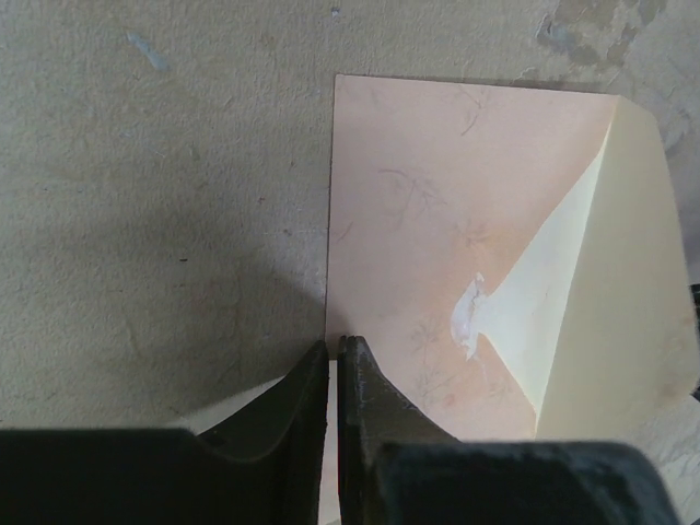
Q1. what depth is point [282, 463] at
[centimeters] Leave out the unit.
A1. 6.1

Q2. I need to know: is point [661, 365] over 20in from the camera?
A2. no

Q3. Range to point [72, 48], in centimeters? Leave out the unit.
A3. 9.6

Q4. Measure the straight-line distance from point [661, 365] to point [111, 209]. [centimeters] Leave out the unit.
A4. 19.7

